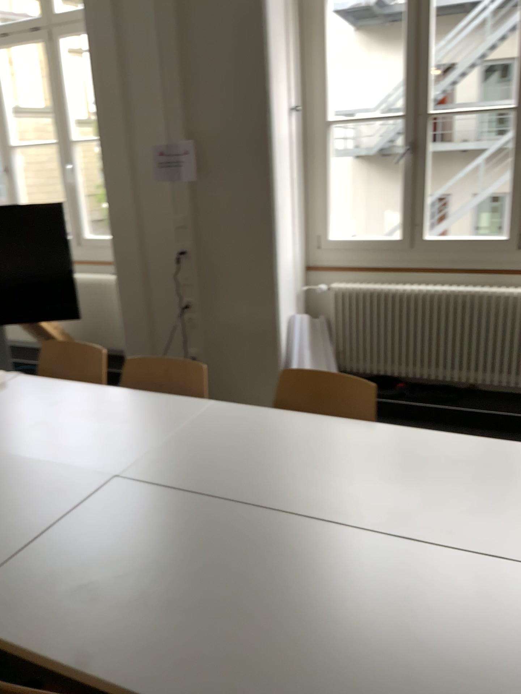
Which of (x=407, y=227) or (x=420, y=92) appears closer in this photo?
(x=420, y=92)

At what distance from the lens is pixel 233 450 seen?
185 cm

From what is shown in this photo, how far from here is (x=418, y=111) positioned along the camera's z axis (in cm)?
345

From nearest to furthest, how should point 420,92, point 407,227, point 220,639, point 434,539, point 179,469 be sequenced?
point 220,639 < point 434,539 < point 179,469 < point 420,92 < point 407,227

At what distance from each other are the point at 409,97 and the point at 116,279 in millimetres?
2184

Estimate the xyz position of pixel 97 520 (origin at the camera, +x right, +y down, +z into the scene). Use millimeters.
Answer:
(-417, 468, 1507)

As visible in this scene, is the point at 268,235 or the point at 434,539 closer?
the point at 434,539

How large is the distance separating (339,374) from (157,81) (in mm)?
2171

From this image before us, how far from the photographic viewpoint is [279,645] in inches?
42.9

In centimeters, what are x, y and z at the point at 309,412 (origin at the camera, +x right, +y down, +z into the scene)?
(19, 28, 226)

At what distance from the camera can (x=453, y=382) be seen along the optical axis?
3756 mm

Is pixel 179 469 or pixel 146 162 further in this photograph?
pixel 146 162

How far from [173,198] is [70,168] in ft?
4.41

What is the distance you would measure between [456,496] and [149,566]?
0.80m

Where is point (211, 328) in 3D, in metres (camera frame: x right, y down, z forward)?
(-0.31, -0.07, 3.81)

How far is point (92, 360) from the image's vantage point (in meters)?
2.71

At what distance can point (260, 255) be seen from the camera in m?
3.55

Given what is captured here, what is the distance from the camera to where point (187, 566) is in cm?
132

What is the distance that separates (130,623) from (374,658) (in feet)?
1.57

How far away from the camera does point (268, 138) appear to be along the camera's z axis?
3396mm

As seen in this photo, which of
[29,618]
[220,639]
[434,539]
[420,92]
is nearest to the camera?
[220,639]

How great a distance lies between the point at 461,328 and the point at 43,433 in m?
2.58

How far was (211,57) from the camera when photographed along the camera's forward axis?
330 centimetres
